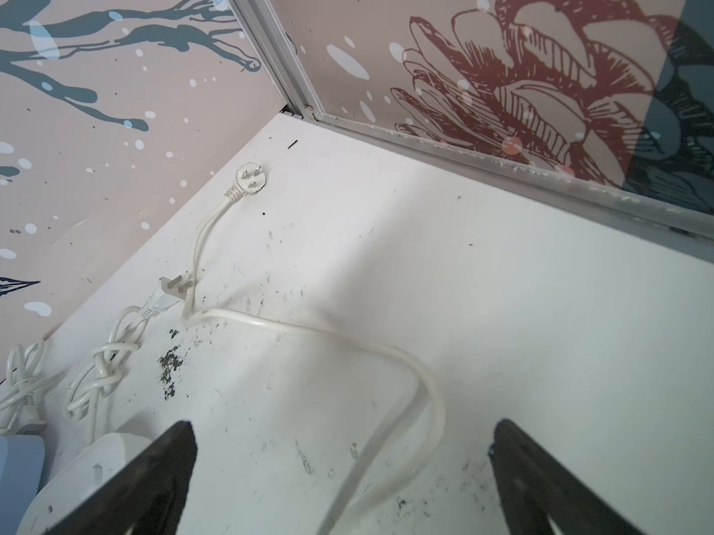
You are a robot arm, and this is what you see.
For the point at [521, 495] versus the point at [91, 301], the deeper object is the point at [91, 301].
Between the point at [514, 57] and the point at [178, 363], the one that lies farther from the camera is the point at [178, 363].
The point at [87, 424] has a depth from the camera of 10 inches.
